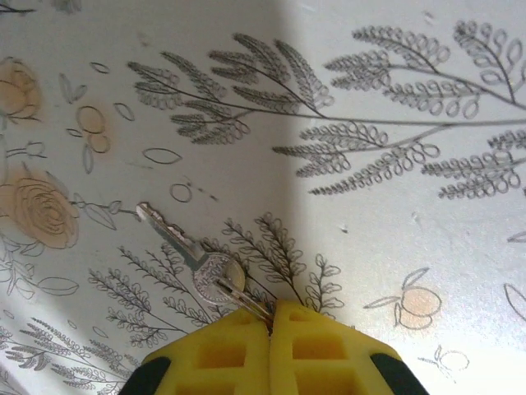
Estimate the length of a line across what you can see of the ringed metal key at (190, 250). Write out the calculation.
True size ≈ 4.5 cm
Endpoints: (142, 202), (254, 314)
Size in pixels = √((254 - 142)² + (314 - 202)²) = 158 px
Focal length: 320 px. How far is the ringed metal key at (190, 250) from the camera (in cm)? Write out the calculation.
Distance from the camera = focal length × true size / size in pixels = 320 × 4.5 / 158 = 9.1 cm
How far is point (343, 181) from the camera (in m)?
0.075
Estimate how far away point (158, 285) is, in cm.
10.4
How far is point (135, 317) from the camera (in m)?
0.113
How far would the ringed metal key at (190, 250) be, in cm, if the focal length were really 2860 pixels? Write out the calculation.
Distance from the camera = focal length × true size / size in pixels = 2860 × 4.5 / 158 = 81.5 cm
